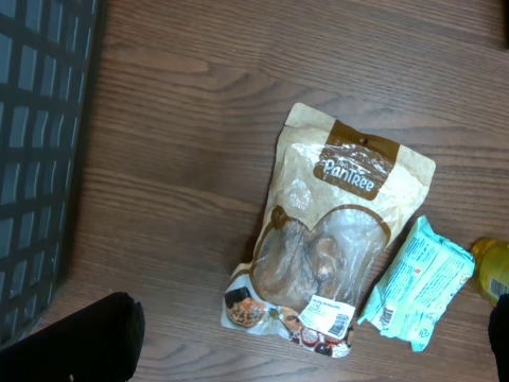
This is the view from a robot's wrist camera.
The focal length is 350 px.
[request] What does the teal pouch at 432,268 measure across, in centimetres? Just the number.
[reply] 7.0
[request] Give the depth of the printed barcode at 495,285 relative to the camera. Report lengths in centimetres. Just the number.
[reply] 31.6
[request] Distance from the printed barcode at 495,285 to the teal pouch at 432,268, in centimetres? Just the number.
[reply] 5.7
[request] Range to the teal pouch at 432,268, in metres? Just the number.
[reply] 0.337
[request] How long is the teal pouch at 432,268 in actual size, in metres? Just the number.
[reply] 0.118
